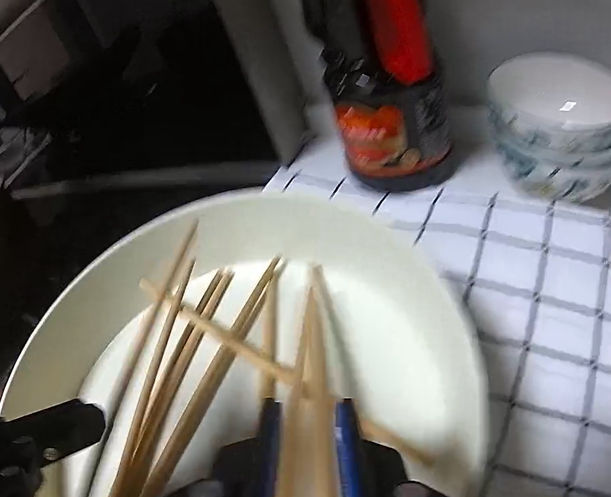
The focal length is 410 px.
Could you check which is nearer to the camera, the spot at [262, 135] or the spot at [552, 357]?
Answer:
spot at [552, 357]
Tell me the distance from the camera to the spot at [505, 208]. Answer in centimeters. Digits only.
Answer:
28.8
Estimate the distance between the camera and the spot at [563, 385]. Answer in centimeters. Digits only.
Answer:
19.7
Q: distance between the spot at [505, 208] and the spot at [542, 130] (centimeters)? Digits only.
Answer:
7.3
